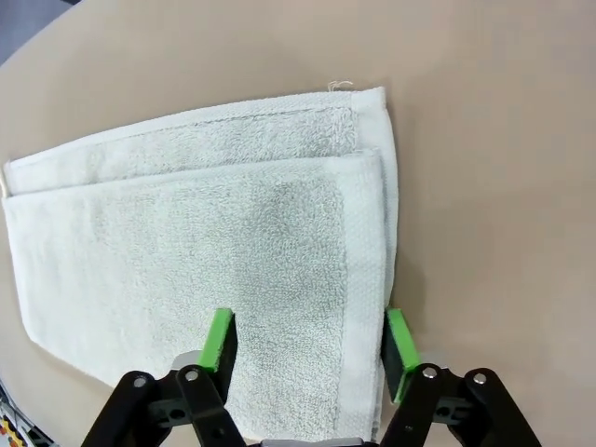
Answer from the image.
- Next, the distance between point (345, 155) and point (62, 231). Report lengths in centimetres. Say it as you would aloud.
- twenty-two centimetres
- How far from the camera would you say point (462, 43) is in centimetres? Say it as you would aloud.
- eleven centimetres
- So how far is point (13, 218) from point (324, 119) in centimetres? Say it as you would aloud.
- thirty-one centimetres
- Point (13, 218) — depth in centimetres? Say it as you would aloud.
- twenty-five centimetres
